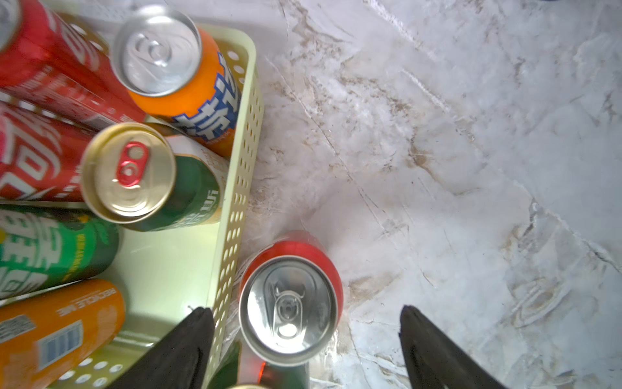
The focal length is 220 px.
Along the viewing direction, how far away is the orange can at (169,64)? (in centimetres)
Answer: The depth is 13.1cm.
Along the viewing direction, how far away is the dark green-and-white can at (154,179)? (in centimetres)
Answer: The depth is 12.4cm.
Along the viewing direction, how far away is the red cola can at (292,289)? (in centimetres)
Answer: The depth is 12.4cm.
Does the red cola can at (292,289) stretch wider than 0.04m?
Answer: Yes.
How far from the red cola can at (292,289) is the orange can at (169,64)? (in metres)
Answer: Somewhere around 0.144m.
